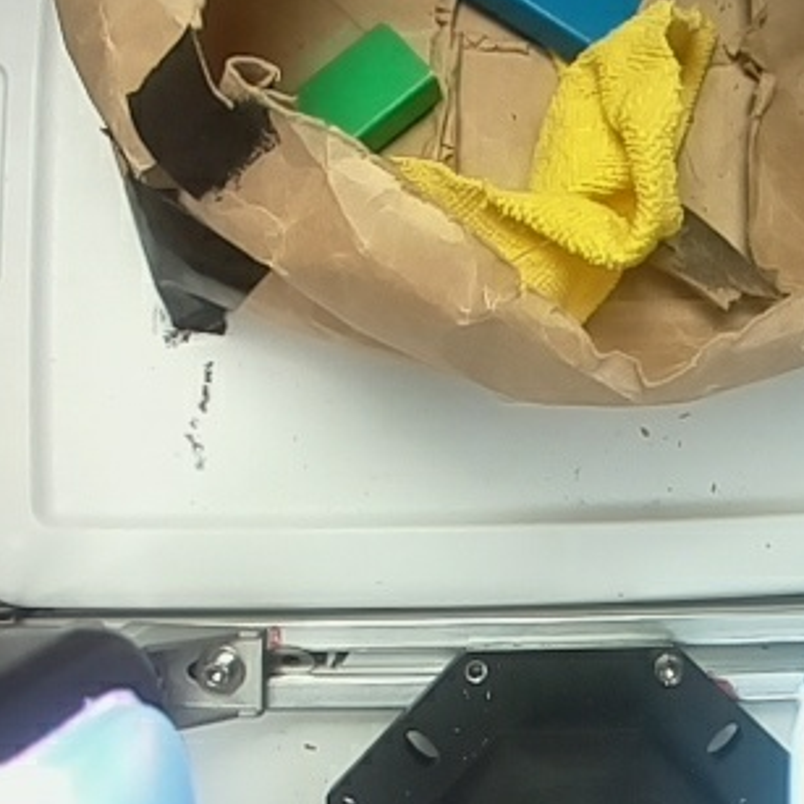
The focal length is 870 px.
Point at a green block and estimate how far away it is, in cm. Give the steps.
Position in the image: (378, 90)
Edge pixels: (338, 55), (400, 133)
Apparent size = sqrt((400 - 338)^2 + (133 - 55)^2) = 100 px
Actual size: about 3.3 cm
Depth = focal length * actual size / apparent size = 870 * 3.3 / 100 = 28.7 cm
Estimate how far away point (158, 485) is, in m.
0.290
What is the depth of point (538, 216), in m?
0.240
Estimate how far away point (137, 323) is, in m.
0.294
